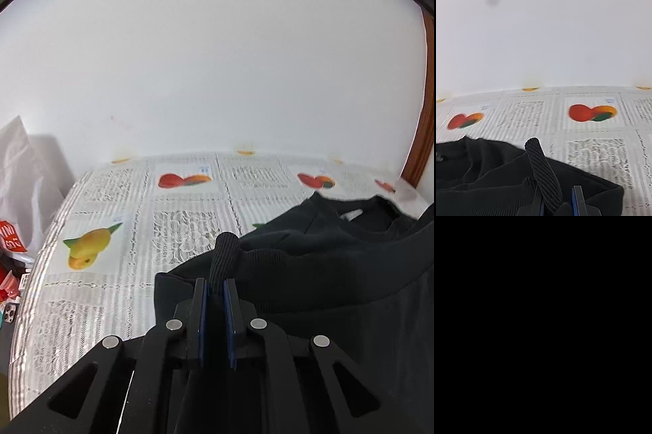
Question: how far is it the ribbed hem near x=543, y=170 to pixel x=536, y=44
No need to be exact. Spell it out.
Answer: thirty centimetres

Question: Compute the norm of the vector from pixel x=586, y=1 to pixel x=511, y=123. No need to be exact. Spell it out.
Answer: twenty-six centimetres

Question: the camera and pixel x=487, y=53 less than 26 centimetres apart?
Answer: no

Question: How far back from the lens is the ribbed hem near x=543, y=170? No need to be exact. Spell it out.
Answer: eleven centimetres

